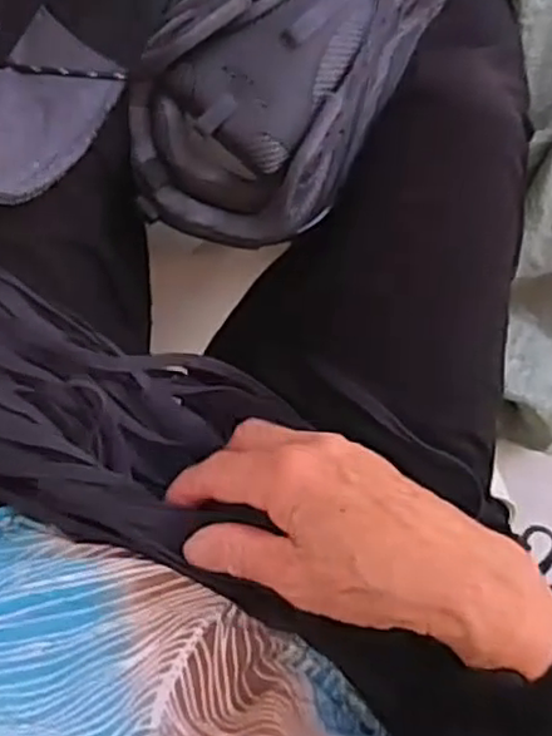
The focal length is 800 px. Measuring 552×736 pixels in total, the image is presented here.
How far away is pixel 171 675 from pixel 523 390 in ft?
1.55

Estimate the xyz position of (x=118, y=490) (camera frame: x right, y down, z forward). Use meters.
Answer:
(-0.076, 0.056, 0.372)

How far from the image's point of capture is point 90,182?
421 millimetres

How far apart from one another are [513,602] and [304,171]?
0.23 meters

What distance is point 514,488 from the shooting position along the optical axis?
0.93m

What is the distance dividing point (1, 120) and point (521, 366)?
506 mm

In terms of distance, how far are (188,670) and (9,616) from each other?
0.257ft

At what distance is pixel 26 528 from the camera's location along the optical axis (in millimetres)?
384

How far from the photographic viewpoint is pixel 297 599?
0.34 m

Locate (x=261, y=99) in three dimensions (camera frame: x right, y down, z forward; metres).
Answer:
(-0.010, -0.141, 0.411)

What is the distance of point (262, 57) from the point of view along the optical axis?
16.10 inches

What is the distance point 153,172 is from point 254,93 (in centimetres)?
6.7

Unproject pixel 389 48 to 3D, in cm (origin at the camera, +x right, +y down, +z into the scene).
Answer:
(6.1, -18.4, 45.8)

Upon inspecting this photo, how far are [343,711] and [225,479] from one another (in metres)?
0.12

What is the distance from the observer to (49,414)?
0.38m

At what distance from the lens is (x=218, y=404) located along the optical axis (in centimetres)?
43.9

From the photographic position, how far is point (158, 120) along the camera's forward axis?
427 mm

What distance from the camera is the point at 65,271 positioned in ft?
1.40
